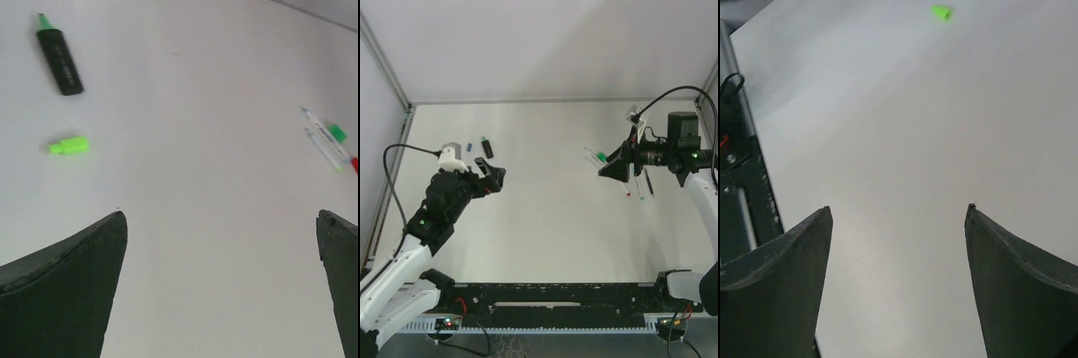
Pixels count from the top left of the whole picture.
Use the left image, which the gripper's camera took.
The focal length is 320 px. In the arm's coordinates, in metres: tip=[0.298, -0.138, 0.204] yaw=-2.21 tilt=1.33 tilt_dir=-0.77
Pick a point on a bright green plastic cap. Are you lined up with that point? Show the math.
Bright green plastic cap: pixel (69, 145)
Going straight down, the gripper lands at: (129, 273)
Gap right in the picture ≈ -0.073 m
Gap up in the picture ≈ 0.117 m
Picture right, in the arm's axes = (cos(yaw), sin(yaw)) = (cos(-2.21), sin(-2.21)) = (-0.597, -0.803)
Picture up, in the arm's axes = (-sin(yaw), cos(yaw)) = (0.803, -0.597)
Move = gap right * picture right + gap up * picture up = -0.073 * (-0.597, -0.803) + 0.117 * (0.803, -0.597) = (0.138, -0.011) m
Goal = tip + move = (0.298, -0.138) + (0.138, -0.011) = (0.436, -0.149) m
Length of the move = sqrt(0.138^2 + (-0.011)^2) = 0.138 m
Lined up (within 0.02 m)? 0.138 >= 0.02, so no
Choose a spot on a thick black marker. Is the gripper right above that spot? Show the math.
Thick black marker: pixel (60, 61)
Going straight down, the gripper lands at: (129, 273)
Gap right in the picture ≈ -0.101 m
Gap up in the picture ≈ 0.209 m
Picture right, in the arm's axes = (cos(yaw), sin(yaw)) = (cos(-2.21), sin(-2.21)) = (-0.597, -0.803)
Picture up, in the arm's axes = (-sin(yaw), cos(yaw)) = (0.803, -0.597)
Move = gap right * picture right + gap up * picture up = -0.101 * (-0.597, -0.803) + 0.209 * (0.803, -0.597) = (0.228, -0.044) m
Goal = tip + move = (0.298, -0.138) + (0.228, -0.044) = (0.526, -0.182) m
Length of the move = sqrt(0.228^2 + (-0.044)^2) = 0.232 m
Lined up (within 0.02 m)? 0.232 >= 0.02, so no
